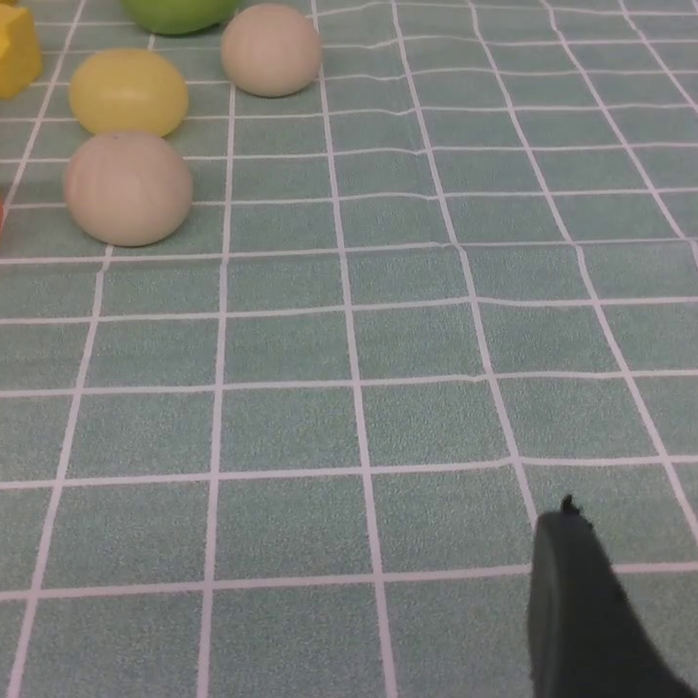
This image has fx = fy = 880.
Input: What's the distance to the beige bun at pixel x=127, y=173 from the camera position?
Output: The camera is 35 cm from the beige bun at pixel x=127, y=173.
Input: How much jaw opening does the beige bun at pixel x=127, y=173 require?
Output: Roughly 5 cm.
